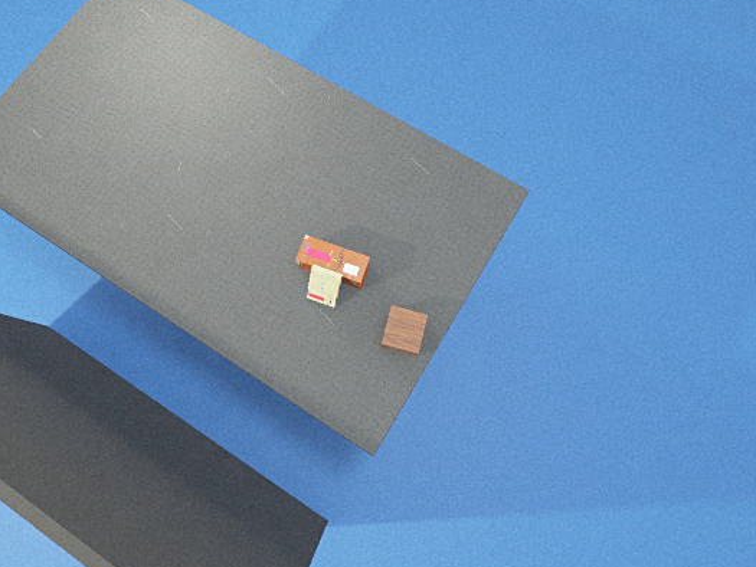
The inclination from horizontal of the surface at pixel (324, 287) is 55 deg.
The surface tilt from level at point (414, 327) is 0 deg.
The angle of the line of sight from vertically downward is 13 deg.
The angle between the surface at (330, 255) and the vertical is 90 deg.
